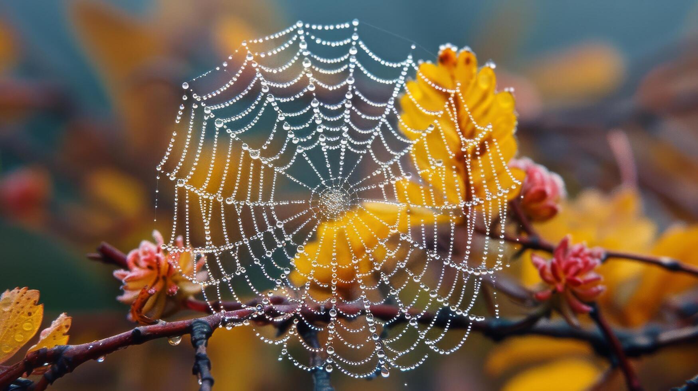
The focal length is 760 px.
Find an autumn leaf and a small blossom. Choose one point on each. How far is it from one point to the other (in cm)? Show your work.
Autumn leaf: at (54, 334), depth ≈ 23.0 cm
Small blossom: at (159, 276), depth ≈ 25.3 cm
Difference across the image ≈ 3.0 cm
Depth difference = 25.3 - 23.0 = 2.3 cm
Distance = √(difference across the image² + depth difference²) = √(3.0² + 2.3²) = 3.8 cm
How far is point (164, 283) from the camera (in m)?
0.254
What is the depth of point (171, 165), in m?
0.289
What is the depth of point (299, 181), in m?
0.317
